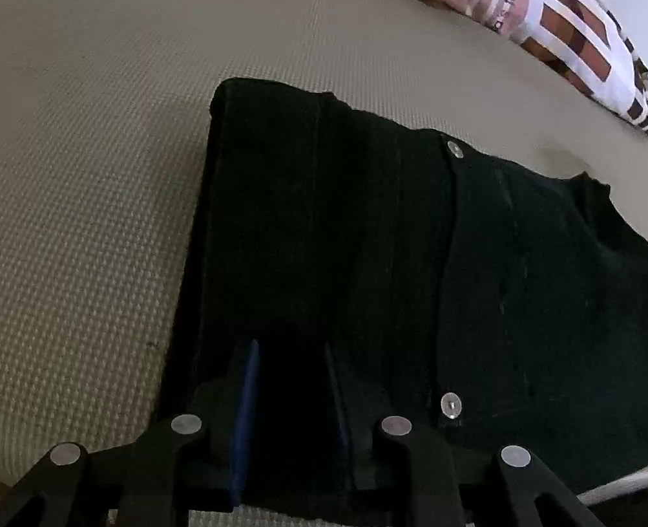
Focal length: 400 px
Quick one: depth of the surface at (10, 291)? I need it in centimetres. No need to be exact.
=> 12 cm
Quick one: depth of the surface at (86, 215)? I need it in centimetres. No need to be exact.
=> 15 cm
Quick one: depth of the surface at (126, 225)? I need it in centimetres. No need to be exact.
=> 15 cm
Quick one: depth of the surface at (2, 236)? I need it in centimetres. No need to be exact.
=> 13 cm
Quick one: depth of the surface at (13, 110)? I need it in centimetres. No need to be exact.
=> 16 cm
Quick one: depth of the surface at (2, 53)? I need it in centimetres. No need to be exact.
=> 17 cm
